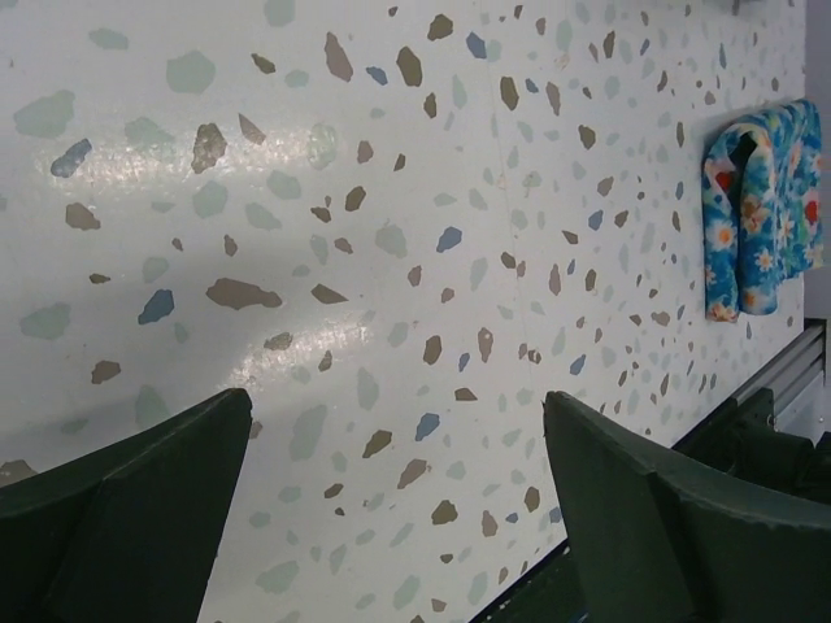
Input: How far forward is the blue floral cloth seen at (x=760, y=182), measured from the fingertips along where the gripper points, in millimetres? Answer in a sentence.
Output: The approach depth from the fingertips to the blue floral cloth seen at (x=760, y=182) is about 277 millimetres.
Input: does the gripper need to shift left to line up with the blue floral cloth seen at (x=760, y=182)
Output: No
